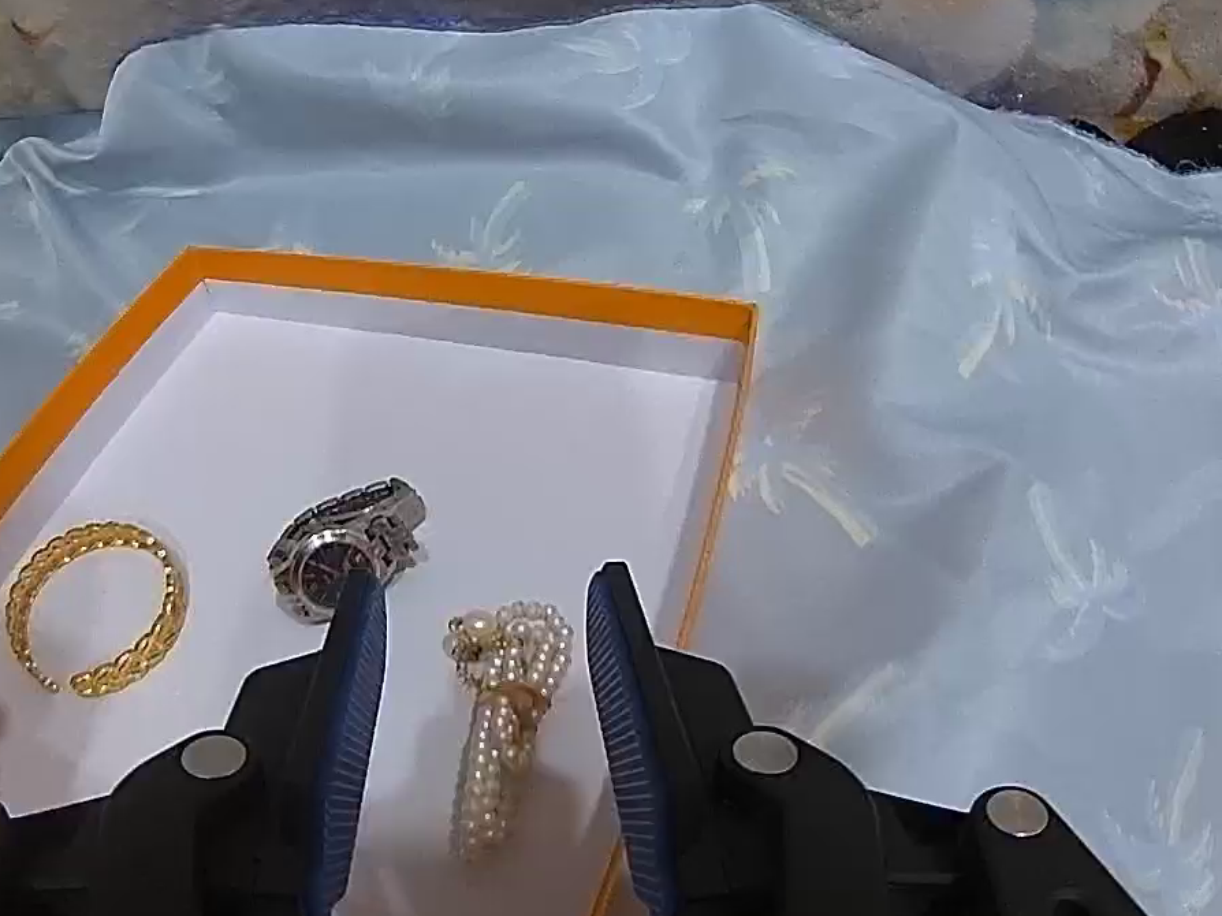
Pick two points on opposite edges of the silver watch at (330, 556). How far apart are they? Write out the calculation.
Actual size ≈ 4.7 cm
Opposite edges: (275, 590), (422, 501)
Size in pixels = √((422 − 275)² + (590 − 501)²) = 172 px
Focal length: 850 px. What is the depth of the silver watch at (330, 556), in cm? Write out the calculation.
Distance from the camera = focal length × actual size ÷ size in pixels = 850 × 4.7 ÷ 172 = 23.2 cm
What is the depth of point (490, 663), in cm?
19.2
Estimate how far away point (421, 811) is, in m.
0.17
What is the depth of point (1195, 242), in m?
0.21
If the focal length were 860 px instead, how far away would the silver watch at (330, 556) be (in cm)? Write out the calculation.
Distance from the camera = focal length × actual size ÷ size in pixels = 860 × 4.7 ÷ 172 = 23.5 cm
